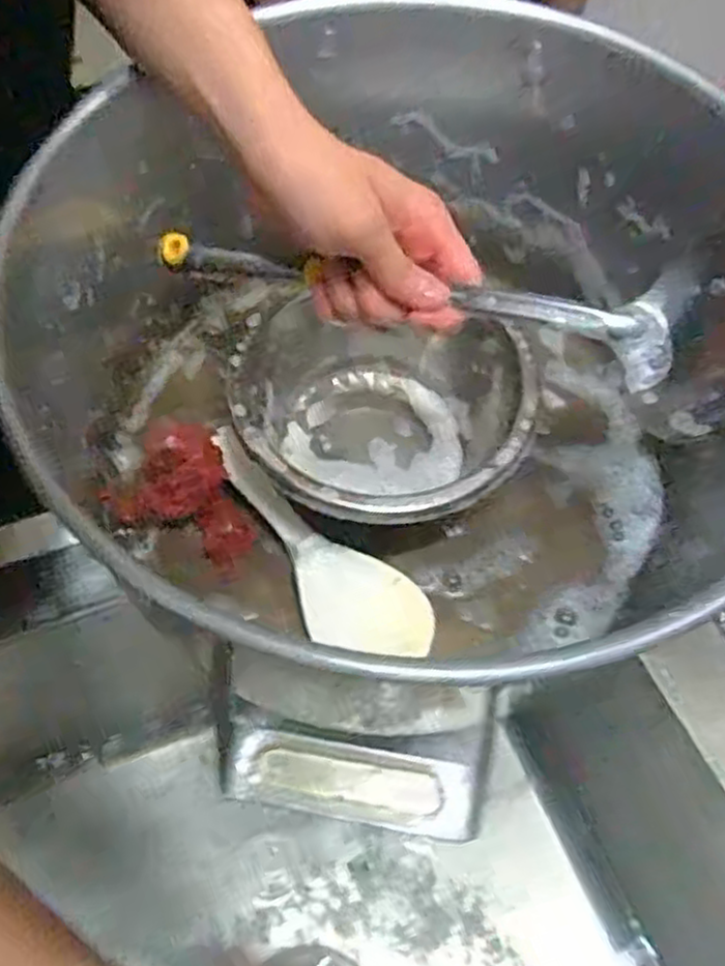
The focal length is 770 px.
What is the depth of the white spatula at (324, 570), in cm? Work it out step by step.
Edges: (213, 439), (435, 626)
Physical size ≈ 17.4 cm
Apparent size = √((435 - 213)² + (626 - 439)²) = 290 px
Depth = focal length × physical size / apparent size = 770 × 17.4 / 290 = 46.2 cm
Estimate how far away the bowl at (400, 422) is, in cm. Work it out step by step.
Edges: (227, 402), (538, 402)
Physical size ≈ 19.1 cm
Apparent size = 538 - 227 = 311 px
Depth = focal length × physical size / apparent size = 770 × 19.1 / 311 = 47.3 cm
